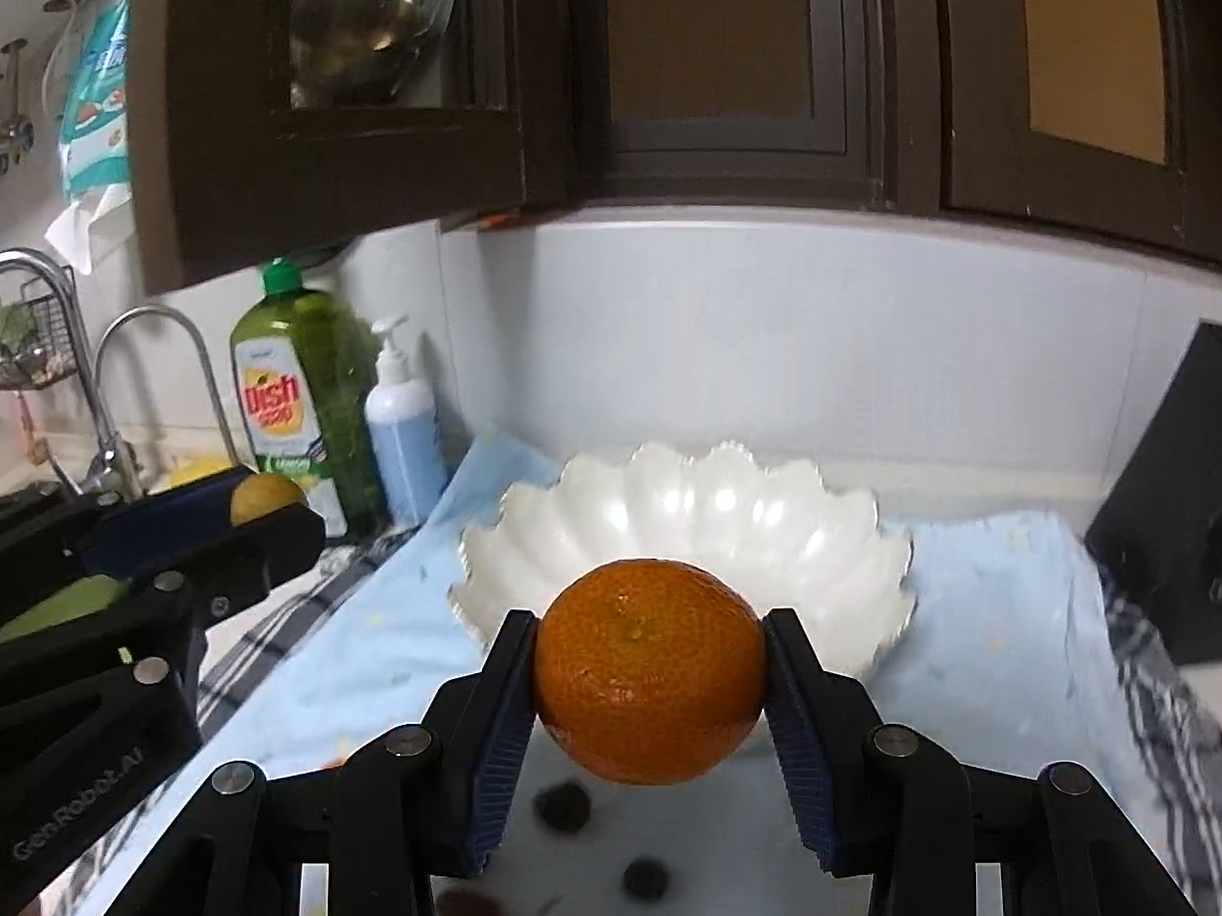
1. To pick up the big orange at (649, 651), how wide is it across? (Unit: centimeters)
approximately 4.1 centimeters
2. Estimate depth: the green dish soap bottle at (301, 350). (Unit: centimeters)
approximately 42.0 centimeters
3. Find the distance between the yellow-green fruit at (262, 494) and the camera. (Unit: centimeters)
approximately 13.7 centimeters
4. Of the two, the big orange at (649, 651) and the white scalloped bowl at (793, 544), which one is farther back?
the white scalloped bowl
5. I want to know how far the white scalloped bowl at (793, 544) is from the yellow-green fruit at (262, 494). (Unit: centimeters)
approximately 37.7 centimeters
